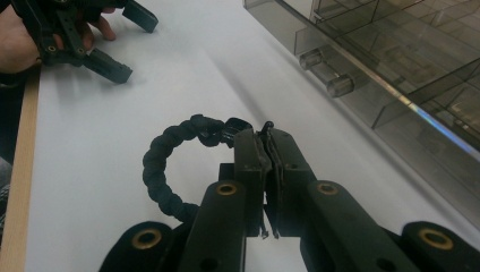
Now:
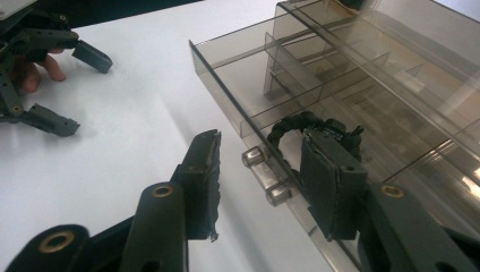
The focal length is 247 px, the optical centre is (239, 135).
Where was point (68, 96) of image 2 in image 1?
[119, 52]
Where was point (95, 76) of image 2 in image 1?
[142, 35]
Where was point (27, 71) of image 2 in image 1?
[84, 31]
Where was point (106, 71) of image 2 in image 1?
[152, 31]
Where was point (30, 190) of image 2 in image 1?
[91, 126]
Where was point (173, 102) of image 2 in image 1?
[216, 54]
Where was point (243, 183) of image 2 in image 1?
[290, 119]
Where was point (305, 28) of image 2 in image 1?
out of view
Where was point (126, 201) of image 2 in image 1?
hidden
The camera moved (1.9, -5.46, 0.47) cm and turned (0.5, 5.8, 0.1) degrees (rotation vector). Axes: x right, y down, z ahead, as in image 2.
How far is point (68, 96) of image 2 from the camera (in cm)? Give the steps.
Same point in image 1: (119, 52)
Lens distortion: small
Corrected for the turn = (119, 52) rotated by (-0.5, -5.8, -0.1) degrees = (87, 50)
Disparity in y = 50 - 96 = -46 px
Pixels from centre = 50 - 135 = -85 px
Depth = (focal length · move down - pixels from centre · move ahead) / disparity = (247 · (-5.46) - (-85) · 0.47) / (-46) = (-1348.62 - (-39.95)) / (-46) = -1308.67 / (-46) = 28.4 cm
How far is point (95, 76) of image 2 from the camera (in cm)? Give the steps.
Same point in image 1: (142, 35)
Lens distortion: small
Corrected for the turn = (142, 35) rotated by (-0.5, -5.8, -0.1) degrees = (112, 33)
Disparity in y = 33 - 76 = -43 px
Pixels from centre = 33 - 135 = -102 px
Depth = (focal length · move down - pixels from centre · move ahead) / disparity = (247 · (-5.46) - (-102) · 0.47) / (-43) = (-1348.62 - (-47.94)) / (-43) = -1300.68 / (-43) = 30.2 cm
